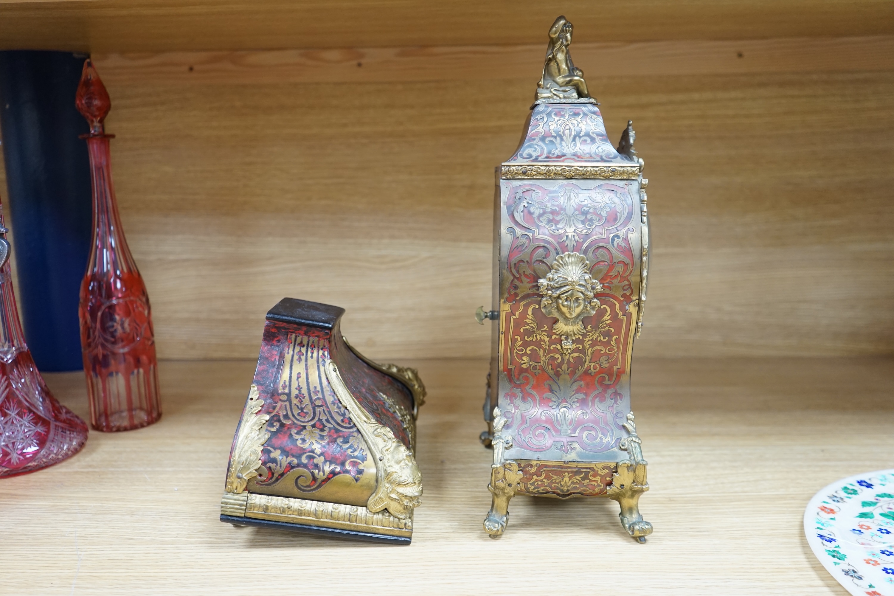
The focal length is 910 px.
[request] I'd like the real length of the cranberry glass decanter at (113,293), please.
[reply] 38.0 cm.
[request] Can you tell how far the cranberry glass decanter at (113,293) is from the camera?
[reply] 92.5 cm.
